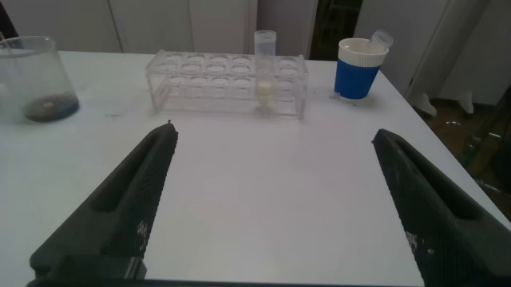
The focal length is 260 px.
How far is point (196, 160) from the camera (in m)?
0.333
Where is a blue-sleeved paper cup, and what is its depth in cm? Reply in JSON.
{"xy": [359, 62], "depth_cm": 40.4}
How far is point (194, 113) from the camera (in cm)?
41.4
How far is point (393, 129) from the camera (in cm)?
40.0
